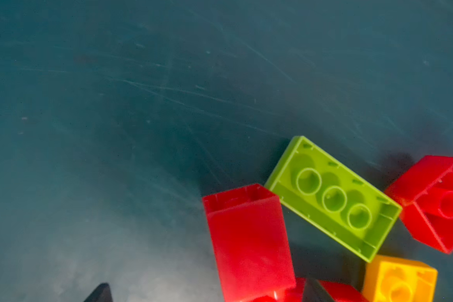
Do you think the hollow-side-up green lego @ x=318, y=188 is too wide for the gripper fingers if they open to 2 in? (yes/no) no
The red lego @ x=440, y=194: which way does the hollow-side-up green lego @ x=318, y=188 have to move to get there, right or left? right
